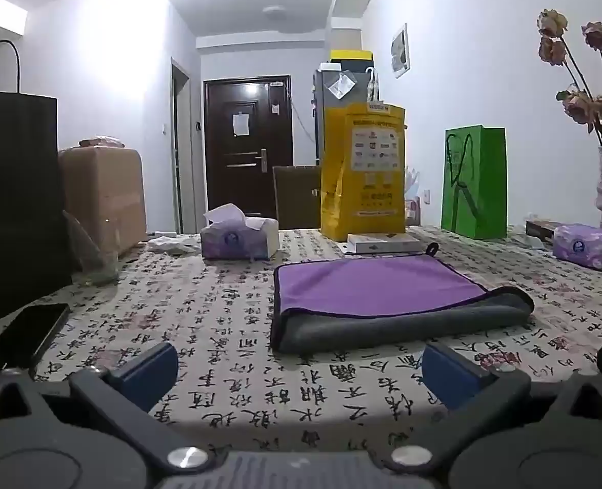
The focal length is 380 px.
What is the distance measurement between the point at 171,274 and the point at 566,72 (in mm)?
1193

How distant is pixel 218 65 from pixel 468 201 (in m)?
4.69

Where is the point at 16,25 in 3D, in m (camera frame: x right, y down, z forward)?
(-2.631, -2.045, 2.363)

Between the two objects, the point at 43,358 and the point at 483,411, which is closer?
the point at 483,411

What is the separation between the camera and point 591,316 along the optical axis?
0.37 m

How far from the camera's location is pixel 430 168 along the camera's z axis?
214.9cm

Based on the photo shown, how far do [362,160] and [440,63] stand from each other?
1.42 metres

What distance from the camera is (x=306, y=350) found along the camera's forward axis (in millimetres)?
345

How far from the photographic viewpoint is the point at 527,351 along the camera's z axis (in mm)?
313

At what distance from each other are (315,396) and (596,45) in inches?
29.58

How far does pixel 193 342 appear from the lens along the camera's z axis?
37.4 cm

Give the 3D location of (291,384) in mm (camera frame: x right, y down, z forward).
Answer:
(-8, 113, 295)

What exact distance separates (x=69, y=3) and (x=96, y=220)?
11.018ft

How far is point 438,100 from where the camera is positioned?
1.92m

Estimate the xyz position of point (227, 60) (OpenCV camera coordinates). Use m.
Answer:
(-0.973, -2.464, 4.643)

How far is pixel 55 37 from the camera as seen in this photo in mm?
2543

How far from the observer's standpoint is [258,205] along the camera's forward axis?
5009 mm

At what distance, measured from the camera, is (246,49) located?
4593 millimetres

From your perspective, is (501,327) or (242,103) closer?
(501,327)

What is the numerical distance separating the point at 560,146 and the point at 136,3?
3.27 meters

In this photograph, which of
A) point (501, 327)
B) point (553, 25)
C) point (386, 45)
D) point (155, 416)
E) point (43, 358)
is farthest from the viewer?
point (386, 45)

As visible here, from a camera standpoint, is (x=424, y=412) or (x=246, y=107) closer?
(x=424, y=412)

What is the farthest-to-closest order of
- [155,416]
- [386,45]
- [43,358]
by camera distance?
[386,45]
[43,358]
[155,416]
